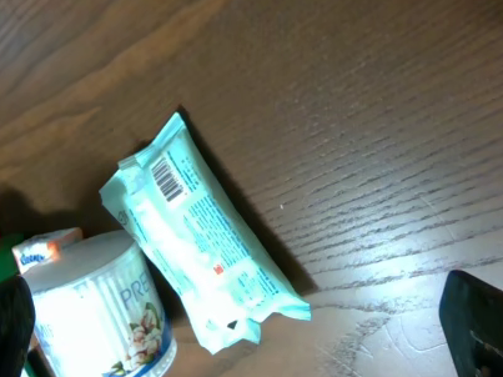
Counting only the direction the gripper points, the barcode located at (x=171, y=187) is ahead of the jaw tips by 13.2 centimetres.
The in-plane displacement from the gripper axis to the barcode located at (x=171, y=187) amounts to 3.4 centimetres left and 3.8 centimetres down.
